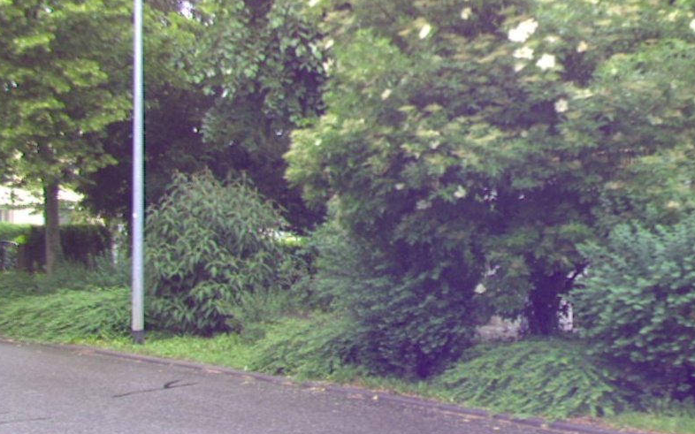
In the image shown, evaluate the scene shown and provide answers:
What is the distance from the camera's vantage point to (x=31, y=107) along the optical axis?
15.8 m

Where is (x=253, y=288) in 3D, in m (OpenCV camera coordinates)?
(-1.54, 1.18, 15.24)

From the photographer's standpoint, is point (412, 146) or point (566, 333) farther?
point (566, 333)

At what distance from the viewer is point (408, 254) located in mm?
10095

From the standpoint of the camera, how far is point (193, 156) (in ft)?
72.2

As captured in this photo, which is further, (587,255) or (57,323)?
(57,323)

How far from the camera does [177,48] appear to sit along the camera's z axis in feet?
63.2

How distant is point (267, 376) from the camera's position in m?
10.8

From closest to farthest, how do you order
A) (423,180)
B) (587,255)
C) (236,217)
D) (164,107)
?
(587,255), (423,180), (236,217), (164,107)

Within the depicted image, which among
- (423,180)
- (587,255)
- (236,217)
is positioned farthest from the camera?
(236,217)

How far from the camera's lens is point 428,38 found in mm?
8453

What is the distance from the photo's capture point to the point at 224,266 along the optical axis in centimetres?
1466

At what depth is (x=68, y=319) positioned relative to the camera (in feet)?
51.4

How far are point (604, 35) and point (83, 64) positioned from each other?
1095 centimetres

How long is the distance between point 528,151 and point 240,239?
7.41 meters

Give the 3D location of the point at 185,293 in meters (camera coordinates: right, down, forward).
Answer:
(-2.64, 1.23, 15.18)

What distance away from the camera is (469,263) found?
9854 millimetres

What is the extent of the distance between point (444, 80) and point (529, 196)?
158cm

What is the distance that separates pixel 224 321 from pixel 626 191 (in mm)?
8255

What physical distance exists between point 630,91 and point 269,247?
895cm

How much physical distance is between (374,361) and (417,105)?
2.98 metres

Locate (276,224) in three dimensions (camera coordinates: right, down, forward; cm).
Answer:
(-120, 12, 1586)

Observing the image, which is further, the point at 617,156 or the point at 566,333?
the point at 566,333
